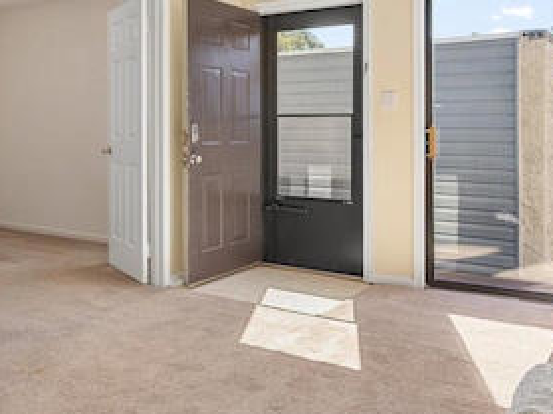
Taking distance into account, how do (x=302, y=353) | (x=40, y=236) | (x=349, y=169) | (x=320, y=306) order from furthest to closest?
(x=40, y=236)
(x=349, y=169)
(x=320, y=306)
(x=302, y=353)

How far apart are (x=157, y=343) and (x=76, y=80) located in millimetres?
3801

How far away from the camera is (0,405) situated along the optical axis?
8.25 feet

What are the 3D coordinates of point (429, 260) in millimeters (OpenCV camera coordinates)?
(1083, 359, 4146)

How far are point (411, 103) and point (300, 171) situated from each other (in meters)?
1.10

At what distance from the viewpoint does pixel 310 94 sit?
4547mm

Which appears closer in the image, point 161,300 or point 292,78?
point 161,300

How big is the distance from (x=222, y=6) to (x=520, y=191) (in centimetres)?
261

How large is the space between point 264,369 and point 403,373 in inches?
24.9

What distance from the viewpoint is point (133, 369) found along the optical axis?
283 centimetres

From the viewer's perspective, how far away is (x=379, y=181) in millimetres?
4237

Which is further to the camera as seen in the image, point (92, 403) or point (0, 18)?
point (0, 18)

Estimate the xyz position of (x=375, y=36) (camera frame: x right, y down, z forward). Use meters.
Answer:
(0.72, -1.25, 4.07)

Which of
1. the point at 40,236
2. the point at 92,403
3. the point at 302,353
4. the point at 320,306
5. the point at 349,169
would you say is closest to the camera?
the point at 92,403

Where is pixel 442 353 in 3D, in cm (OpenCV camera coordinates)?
(83, 71, 296)

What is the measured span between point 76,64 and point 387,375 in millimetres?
4730

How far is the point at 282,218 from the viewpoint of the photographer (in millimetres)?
4800

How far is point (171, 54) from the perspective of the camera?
4100 millimetres

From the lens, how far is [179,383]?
2.67m

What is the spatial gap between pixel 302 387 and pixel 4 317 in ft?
6.44

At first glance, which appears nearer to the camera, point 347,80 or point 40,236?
point 347,80

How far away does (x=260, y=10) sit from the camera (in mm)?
4578

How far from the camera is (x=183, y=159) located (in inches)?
164
